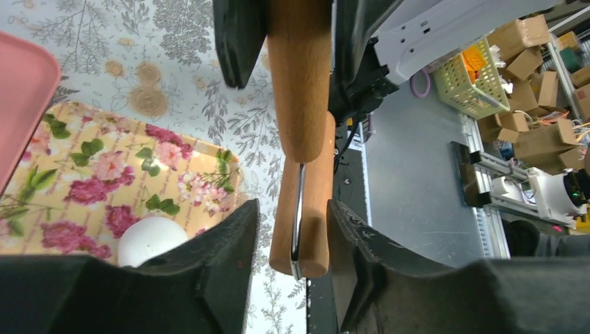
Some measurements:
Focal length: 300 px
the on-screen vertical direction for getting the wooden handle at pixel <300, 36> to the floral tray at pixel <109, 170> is down
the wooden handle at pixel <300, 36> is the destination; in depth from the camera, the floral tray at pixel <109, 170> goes closer
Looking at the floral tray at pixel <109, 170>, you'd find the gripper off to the right in this shot.
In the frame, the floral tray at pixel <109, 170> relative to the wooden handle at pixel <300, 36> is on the left.
